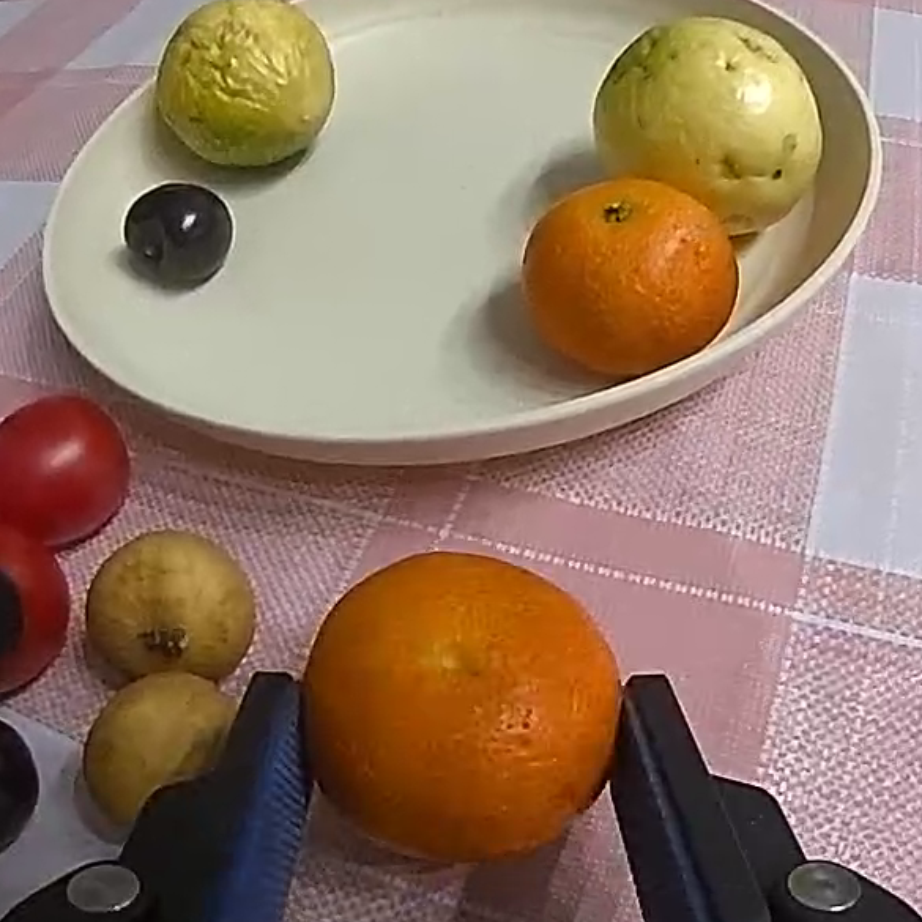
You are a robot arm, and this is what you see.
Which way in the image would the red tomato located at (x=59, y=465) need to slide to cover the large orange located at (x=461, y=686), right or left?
Right.

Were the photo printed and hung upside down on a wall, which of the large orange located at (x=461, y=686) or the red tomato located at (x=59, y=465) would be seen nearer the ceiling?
The large orange.

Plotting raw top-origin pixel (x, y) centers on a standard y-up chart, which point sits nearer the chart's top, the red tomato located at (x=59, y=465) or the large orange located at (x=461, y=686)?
The large orange.

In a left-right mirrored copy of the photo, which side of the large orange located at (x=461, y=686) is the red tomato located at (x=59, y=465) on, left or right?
Right.

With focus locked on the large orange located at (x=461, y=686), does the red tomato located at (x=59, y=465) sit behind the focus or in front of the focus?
Behind the focus.

